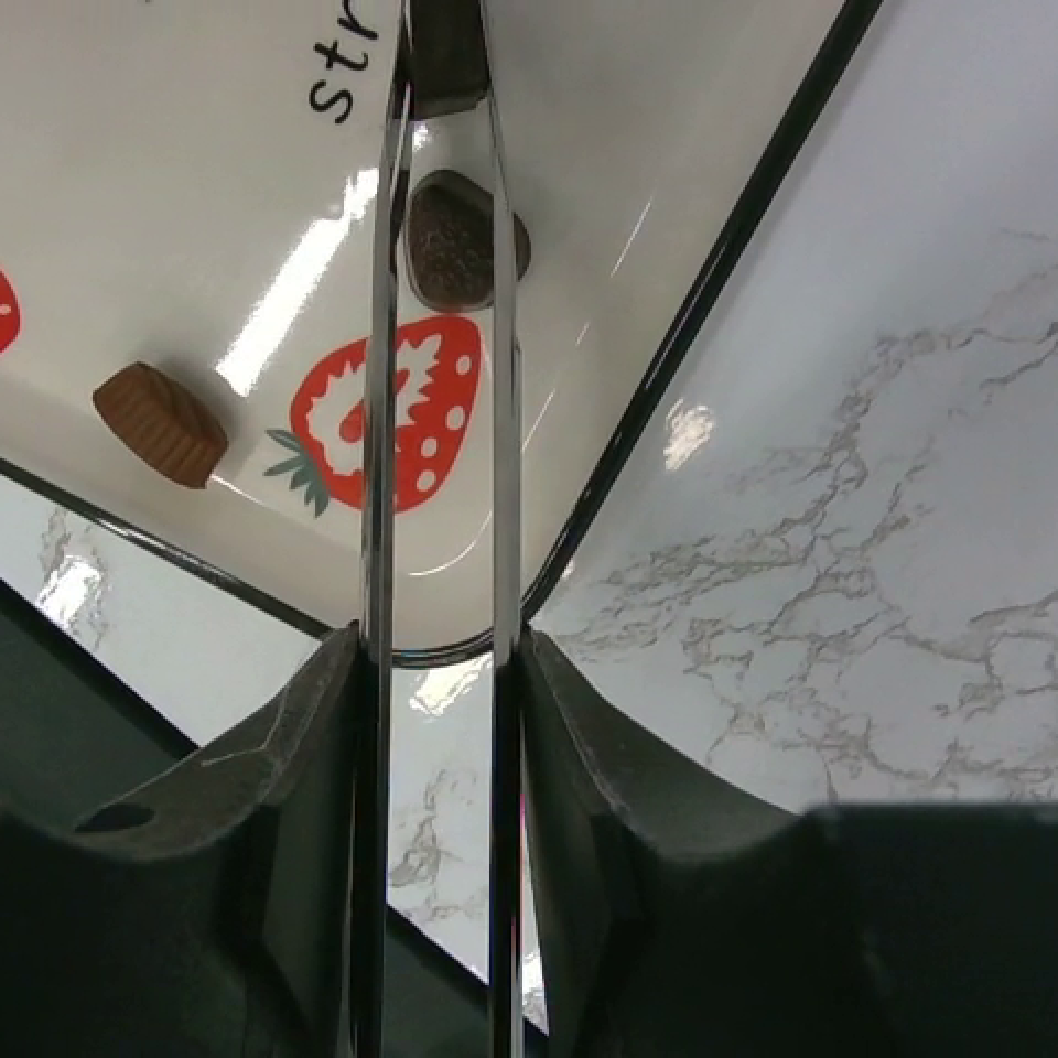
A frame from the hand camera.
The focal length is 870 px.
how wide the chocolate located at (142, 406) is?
It's about 21 mm across.

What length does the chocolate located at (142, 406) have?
About 35 mm, I think.

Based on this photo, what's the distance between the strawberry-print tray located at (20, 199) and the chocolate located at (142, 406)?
Straight line: 69 mm.

